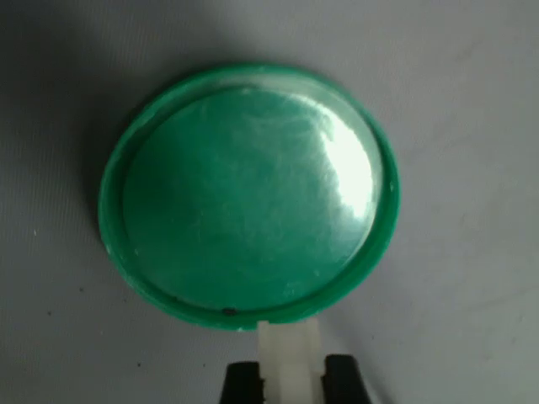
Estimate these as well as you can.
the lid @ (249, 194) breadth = 8.8 centimetres
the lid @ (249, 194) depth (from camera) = 15.2 centimetres
